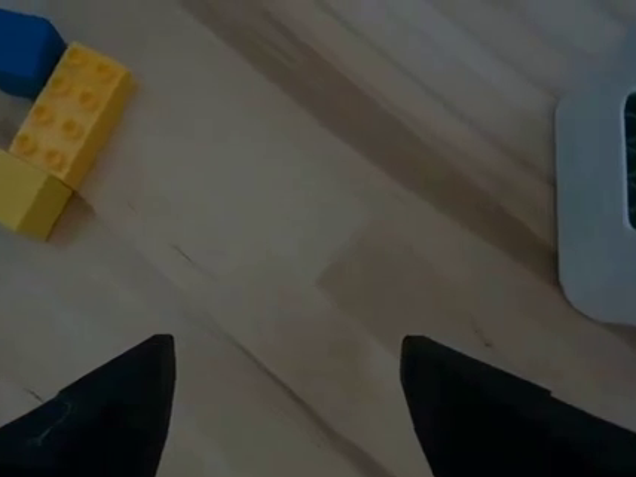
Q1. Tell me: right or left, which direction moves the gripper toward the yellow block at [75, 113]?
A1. left

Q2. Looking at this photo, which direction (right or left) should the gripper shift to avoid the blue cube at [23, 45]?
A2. right

